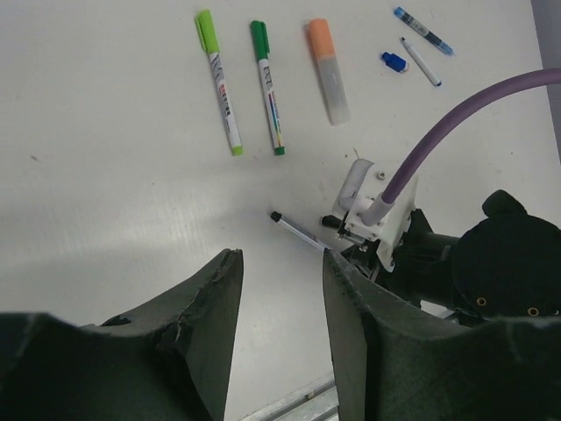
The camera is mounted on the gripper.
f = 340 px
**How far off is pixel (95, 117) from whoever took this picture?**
~28.6 centimeters

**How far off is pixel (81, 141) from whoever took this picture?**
~28.0 centimeters

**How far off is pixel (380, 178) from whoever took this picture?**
~22.7 centimeters

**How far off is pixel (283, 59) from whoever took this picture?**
~37.4 centimeters

